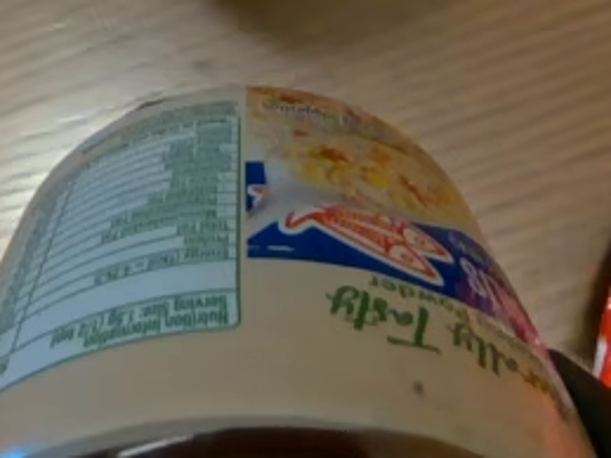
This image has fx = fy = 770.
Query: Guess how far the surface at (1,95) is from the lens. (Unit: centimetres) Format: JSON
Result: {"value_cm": 17.1}
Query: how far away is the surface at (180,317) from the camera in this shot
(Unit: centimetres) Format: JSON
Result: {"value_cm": 6.4}
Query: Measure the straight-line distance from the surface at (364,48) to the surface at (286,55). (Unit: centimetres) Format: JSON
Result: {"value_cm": 1.8}
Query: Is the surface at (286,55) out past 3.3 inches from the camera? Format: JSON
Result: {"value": true}
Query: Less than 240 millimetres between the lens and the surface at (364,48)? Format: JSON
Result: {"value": true}
